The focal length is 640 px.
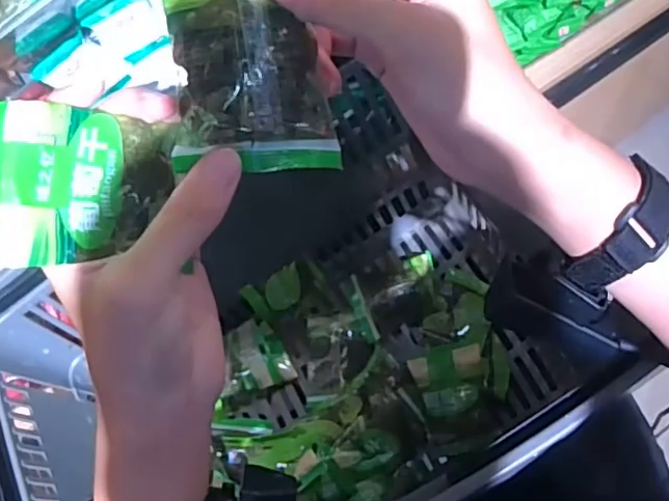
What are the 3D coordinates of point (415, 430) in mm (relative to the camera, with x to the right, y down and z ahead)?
(77, 156, 554)

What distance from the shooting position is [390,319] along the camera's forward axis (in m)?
0.614

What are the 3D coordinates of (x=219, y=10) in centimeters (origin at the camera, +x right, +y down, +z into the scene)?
(-4.2, -9.9, 24.6)

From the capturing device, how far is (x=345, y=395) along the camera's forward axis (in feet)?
1.925

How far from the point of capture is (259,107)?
0.247 meters

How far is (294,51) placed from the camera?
0.254 metres

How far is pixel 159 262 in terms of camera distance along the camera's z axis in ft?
0.746

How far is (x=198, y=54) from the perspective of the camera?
9.53 inches

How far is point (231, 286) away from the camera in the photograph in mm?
619

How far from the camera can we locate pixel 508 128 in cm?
24.7

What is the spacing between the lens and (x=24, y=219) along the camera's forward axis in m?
0.230
